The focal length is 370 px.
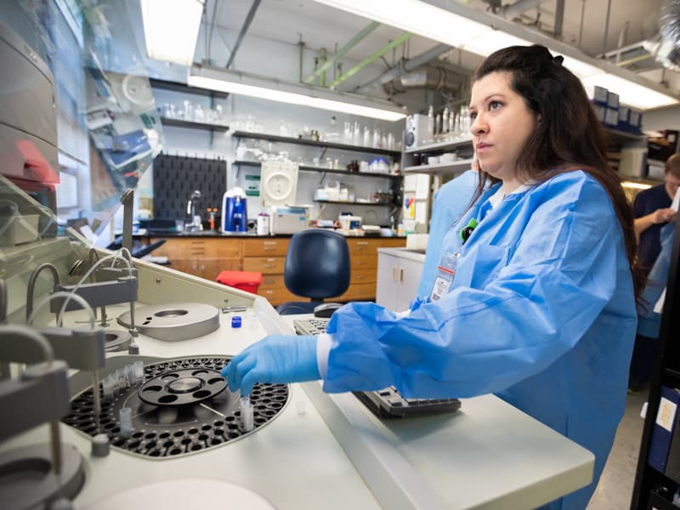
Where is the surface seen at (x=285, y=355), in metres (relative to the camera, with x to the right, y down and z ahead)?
(-0.09, 0.16, 0.57)

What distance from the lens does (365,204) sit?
5.51 meters

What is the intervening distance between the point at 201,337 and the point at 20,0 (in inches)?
33.8

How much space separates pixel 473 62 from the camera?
17.1ft

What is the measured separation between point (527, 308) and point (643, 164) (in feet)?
11.2

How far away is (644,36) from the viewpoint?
4.12m

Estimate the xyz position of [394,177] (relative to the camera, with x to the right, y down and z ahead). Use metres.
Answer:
(0.83, -1.18, 5.59)

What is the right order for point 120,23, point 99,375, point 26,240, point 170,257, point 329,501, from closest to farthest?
point 329,501
point 99,375
point 26,240
point 120,23
point 170,257

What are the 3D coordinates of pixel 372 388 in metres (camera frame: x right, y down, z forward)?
(0.05, 0.19, 0.53)

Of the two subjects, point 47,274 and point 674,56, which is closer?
point 47,274

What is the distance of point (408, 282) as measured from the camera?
10.1 feet

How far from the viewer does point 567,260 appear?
61 centimetres

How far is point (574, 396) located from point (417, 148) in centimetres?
313

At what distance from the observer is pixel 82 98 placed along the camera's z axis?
1.39 meters

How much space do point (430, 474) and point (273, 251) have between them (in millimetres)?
3587

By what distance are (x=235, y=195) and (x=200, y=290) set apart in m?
3.12

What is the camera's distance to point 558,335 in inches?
21.9

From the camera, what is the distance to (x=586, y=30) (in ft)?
13.6

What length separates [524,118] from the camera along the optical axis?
0.85 meters

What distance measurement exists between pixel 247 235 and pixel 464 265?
323cm

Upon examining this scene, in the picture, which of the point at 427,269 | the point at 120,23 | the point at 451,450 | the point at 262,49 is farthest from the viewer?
the point at 262,49

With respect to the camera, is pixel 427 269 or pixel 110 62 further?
pixel 110 62

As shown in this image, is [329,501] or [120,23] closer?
[329,501]
